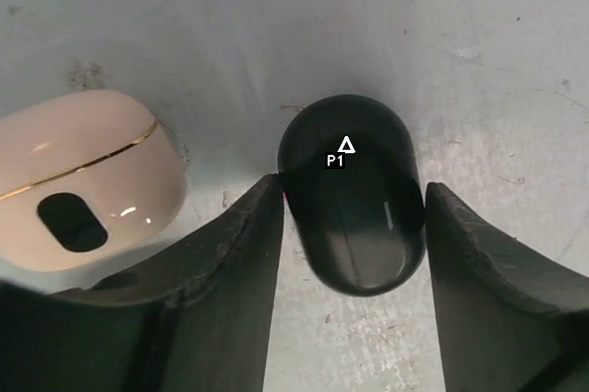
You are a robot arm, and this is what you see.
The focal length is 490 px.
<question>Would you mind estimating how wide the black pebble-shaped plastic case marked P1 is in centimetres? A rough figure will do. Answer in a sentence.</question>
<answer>The real-world width of the black pebble-shaped plastic case marked P1 is close to 4 cm.</answer>
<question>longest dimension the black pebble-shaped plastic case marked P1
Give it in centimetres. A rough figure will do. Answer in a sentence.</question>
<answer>The real-world length of the black pebble-shaped plastic case marked P1 comes to approximately 6 cm.</answer>
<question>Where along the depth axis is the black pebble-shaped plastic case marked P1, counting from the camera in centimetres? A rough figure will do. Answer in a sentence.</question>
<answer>The picture puts the black pebble-shaped plastic case marked P1 at a depth of 13 cm.</answer>
